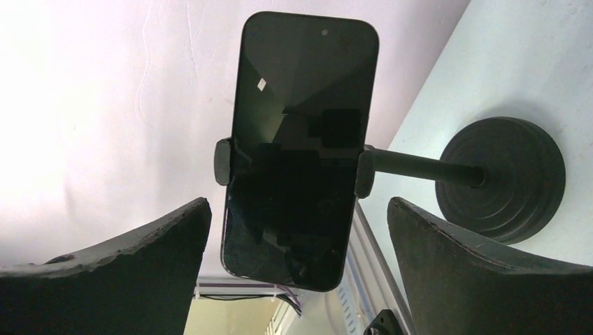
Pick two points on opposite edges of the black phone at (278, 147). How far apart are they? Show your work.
Actual size ≈ 6.8 cm
Opposite edges: (231, 142), (357, 158)
Size in pixels = √((357 − 231)² + (158 − 142)²) = 127 px
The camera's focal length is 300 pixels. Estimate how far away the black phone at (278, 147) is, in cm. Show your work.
Distance from the camera = focal length × actual size ÷ size in pixels = 300 × 6.8 ÷ 127 = 16.1 cm
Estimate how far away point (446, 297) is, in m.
0.089
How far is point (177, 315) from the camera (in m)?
0.110
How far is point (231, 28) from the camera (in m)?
0.348
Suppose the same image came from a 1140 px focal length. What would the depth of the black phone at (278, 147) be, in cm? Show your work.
Distance from the camera = focal length × actual size ÷ size in pixels = 1140 × 6.8 ÷ 127 = 61.0 cm
